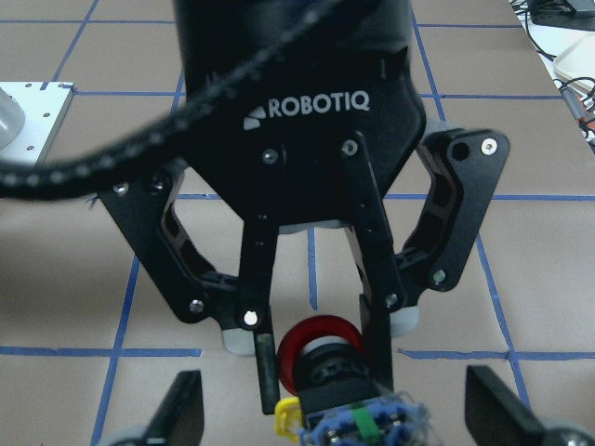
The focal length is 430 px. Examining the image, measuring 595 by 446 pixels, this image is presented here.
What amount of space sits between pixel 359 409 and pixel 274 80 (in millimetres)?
100

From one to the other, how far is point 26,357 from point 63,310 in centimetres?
6.5

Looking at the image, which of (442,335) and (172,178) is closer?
(172,178)

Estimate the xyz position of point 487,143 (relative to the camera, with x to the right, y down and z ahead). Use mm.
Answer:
(66, -28, 151)

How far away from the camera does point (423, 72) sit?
0.837 m

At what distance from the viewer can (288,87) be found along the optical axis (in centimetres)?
13.6

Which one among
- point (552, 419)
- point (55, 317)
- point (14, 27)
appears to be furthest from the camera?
point (14, 27)

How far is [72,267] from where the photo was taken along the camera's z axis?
0.581 m

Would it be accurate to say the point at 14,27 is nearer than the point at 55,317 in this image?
No

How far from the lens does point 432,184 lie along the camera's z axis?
168mm

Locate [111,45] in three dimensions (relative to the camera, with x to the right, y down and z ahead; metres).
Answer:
(-0.384, -0.364, 0.881)

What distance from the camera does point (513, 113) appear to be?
0.770 meters

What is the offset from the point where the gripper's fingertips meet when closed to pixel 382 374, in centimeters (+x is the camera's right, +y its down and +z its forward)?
(2.1, 0.3, 1.2)

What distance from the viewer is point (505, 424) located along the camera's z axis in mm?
116

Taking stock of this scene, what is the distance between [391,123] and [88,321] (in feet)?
1.685

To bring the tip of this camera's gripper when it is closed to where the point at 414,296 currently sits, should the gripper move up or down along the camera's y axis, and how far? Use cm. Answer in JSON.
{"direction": "up", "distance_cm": 2.9}

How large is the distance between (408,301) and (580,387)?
46.3 centimetres

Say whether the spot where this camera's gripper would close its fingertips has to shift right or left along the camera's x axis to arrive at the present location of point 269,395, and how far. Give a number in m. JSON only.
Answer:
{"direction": "left", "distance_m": 0.024}

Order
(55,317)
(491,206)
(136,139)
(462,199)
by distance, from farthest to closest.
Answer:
(491,206) > (55,317) > (462,199) > (136,139)

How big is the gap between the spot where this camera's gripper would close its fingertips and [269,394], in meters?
0.026

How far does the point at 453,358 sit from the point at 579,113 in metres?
0.564

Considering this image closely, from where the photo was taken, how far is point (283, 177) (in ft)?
0.471

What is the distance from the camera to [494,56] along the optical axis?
0.870 m

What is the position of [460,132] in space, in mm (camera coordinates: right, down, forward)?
(57, -32, 152)

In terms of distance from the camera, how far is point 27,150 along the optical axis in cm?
69.3

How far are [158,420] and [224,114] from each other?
0.087 metres

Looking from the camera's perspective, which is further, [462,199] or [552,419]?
[552,419]
